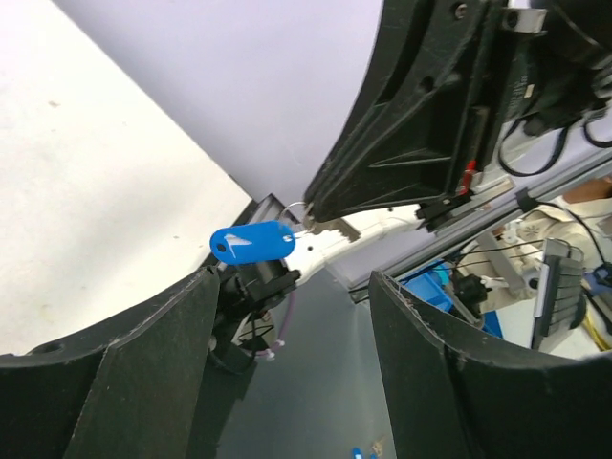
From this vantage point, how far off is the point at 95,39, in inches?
About 28.0 in.
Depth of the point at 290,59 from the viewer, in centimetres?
About 65.7 cm.
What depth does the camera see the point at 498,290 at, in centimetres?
About 138.2 cm.
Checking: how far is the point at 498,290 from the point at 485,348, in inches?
About 58.6 in.
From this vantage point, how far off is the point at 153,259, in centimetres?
About 53.6 cm.
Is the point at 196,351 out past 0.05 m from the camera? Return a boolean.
True
